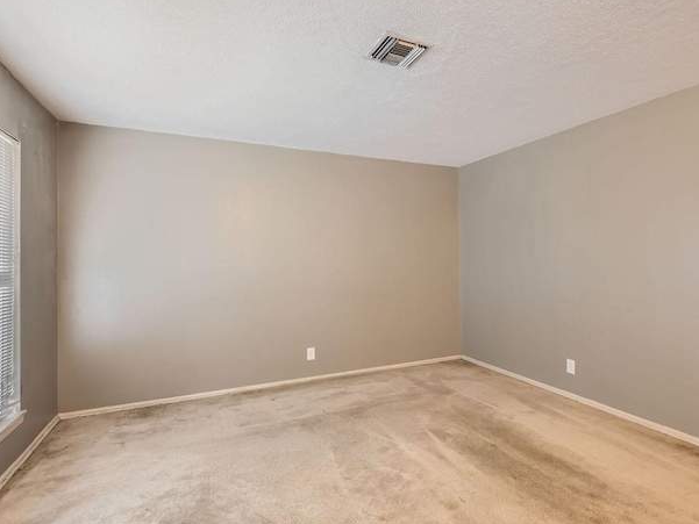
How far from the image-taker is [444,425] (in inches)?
102

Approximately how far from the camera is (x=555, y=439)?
2.37 m

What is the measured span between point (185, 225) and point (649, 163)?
3746 millimetres

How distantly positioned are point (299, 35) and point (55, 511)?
266 centimetres

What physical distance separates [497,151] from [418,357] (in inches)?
96.9

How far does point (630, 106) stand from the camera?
2659 mm

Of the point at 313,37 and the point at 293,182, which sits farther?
the point at 293,182

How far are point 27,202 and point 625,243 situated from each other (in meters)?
4.28

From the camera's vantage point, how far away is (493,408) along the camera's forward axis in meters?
2.88

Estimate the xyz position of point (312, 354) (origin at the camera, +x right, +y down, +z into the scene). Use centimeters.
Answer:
(-39, 97, 366)

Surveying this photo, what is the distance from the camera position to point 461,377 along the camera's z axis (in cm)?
367

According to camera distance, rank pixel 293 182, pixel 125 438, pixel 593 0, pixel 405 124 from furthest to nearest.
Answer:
1. pixel 293 182
2. pixel 405 124
3. pixel 125 438
4. pixel 593 0

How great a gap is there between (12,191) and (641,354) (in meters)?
4.43

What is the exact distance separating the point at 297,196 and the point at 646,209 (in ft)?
9.57

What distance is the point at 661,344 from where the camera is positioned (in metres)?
2.52

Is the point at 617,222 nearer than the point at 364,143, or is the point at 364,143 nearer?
the point at 617,222

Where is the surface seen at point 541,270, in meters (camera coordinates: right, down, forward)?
(1.85, 0.08, 3.39)

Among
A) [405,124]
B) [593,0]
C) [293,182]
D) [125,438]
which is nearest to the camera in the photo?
[593,0]

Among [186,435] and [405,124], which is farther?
[405,124]

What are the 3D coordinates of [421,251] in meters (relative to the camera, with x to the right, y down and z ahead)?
(0.86, -0.12, 4.20)

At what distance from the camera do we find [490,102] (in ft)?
8.43

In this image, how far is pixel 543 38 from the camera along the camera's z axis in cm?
181

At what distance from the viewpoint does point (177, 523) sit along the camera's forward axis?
1631 millimetres
